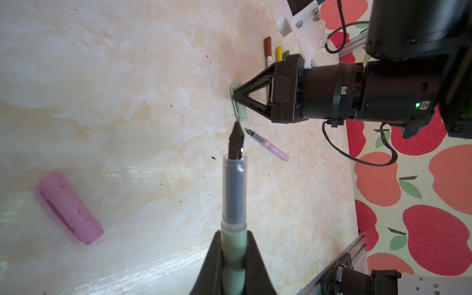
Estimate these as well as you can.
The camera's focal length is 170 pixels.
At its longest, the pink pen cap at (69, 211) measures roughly 0.057 metres.
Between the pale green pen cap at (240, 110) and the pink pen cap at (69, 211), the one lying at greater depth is the pale green pen cap.
